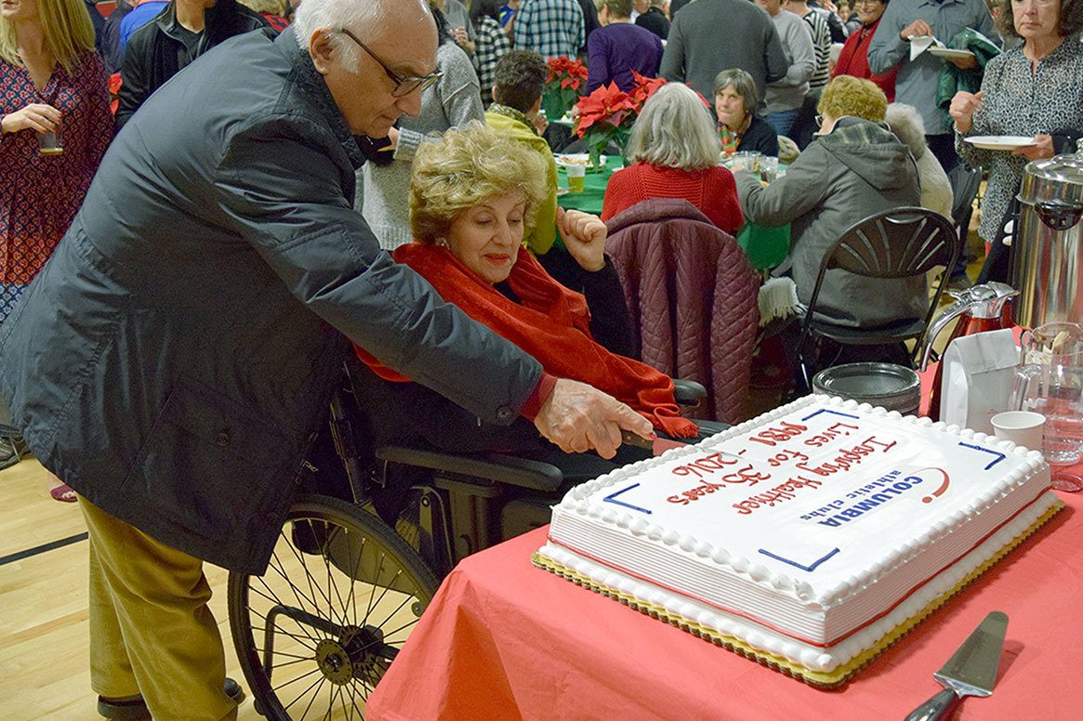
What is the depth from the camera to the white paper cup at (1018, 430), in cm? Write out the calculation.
Edges: (991, 424), (1044, 424)
Physical span across the view ≈ 7.1 cm
Apparent span = 1044 - 991 = 53 px
Focal length ≈ 1070 px
Depth = focal length · physical span / apparent span = 1070 · 7.1 / 53 = 143.3 cm
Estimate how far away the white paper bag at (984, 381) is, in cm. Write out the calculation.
Edges: (989, 331), (988, 434)
Physical span across the view ≈ 14.6 cm
Apparent span = √((989 - 988)² + (434 - 331)²) = 103 px
Depth = focal length · physical span / apparent span = 1070 · 14.6 / 103 = 151.7 cm
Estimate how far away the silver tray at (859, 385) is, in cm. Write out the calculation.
Edges: (812, 378), (920, 405)
Physical span across the view ≈ 18.4 cm
Apparent span = √((920 - 812)² + (405 - 378)²) = 111 px
Depth = focal length · physical span / apparent span = 1070 · 18.4 / 111 = 177.4 cm
